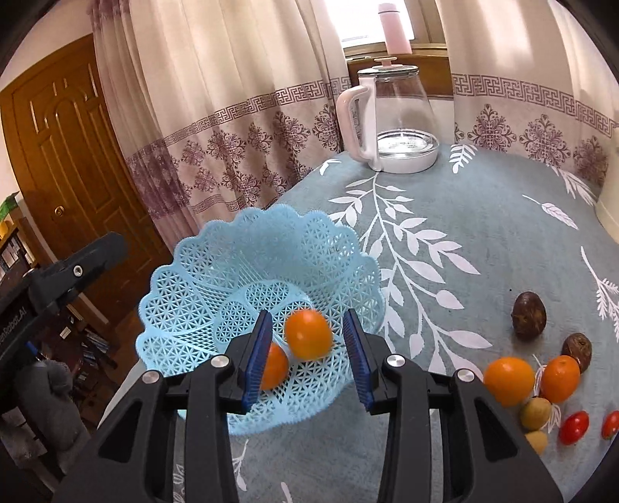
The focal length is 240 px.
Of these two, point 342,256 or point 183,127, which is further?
point 183,127

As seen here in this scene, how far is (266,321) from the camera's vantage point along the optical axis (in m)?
0.107

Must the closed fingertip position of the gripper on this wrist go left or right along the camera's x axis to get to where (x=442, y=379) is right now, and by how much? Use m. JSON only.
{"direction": "right", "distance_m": 0.047}

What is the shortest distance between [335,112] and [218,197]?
0.811 meters

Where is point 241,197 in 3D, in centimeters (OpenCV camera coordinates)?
(-30.2, -26.4, 104.8)

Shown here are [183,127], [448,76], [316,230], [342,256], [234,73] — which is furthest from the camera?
[183,127]

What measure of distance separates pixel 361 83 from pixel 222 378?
1.389 ft

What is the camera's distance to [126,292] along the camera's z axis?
1.396 metres

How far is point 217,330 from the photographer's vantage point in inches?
8.72

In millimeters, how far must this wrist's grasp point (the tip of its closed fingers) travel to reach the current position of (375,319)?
49

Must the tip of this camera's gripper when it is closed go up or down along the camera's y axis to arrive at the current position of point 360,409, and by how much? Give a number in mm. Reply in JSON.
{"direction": "down", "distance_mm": 77}

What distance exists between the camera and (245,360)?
7.8cm

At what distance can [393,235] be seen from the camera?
0.270m

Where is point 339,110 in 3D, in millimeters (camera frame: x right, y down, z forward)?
(50, -223, 315)

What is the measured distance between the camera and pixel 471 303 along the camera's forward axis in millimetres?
180

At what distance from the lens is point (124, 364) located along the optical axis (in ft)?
3.530

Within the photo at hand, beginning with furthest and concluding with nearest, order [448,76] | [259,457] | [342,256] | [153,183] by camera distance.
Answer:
[153,183], [448,76], [342,256], [259,457]

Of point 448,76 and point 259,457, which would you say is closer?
point 259,457

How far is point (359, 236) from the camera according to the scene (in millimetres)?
284

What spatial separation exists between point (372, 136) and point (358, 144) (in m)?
0.035

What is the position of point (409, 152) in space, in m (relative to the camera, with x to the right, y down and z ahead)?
(0.179, -0.182, 0.365)

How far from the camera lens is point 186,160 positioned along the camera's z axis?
3.309ft

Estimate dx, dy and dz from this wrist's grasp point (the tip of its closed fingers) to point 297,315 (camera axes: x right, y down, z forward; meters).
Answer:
(-0.009, 0.011, 0.052)

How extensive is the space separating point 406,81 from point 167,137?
108.2 cm

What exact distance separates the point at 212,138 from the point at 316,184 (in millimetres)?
710

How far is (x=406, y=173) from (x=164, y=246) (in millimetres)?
1759

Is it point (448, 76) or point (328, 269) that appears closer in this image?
point (328, 269)
